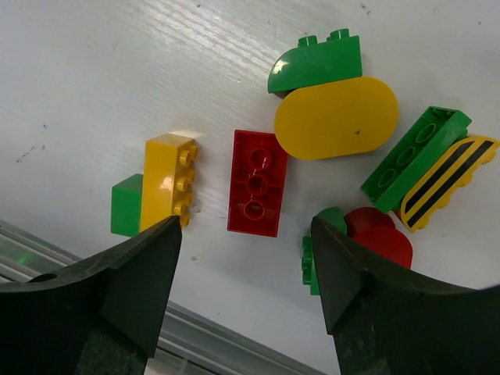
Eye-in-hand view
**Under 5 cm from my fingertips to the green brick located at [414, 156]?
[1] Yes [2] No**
2

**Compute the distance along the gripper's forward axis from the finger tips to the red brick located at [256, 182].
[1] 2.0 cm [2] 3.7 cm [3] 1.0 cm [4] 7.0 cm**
2

